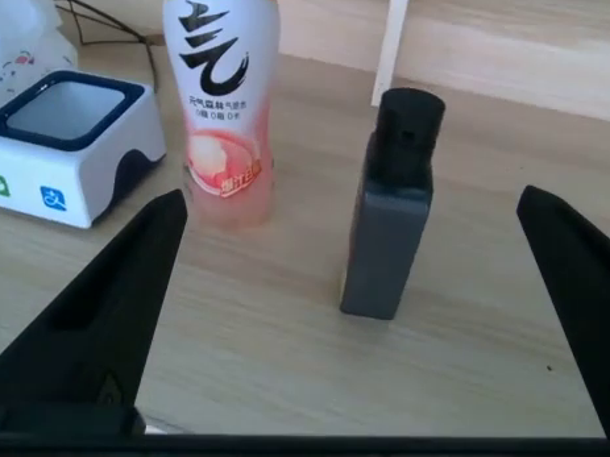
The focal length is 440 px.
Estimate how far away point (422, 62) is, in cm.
56.4
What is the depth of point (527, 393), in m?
0.259
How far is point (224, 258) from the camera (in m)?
0.317
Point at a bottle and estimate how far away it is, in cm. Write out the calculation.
Pixel: (397, 179)
Opposite edges: (358, 196), (429, 211)
Apparent span = √((429 - 358)² + (211 - 196)²) = 73 px
Real span ≈ 3.5 cm
Distance = focal length × real span / apparent span = 440 × 3.5 / 73 = 21.1 cm
